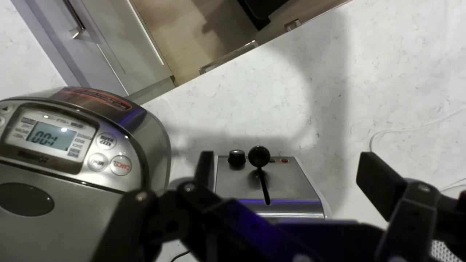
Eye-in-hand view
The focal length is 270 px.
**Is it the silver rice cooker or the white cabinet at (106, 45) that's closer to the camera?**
The silver rice cooker is the nearer one.

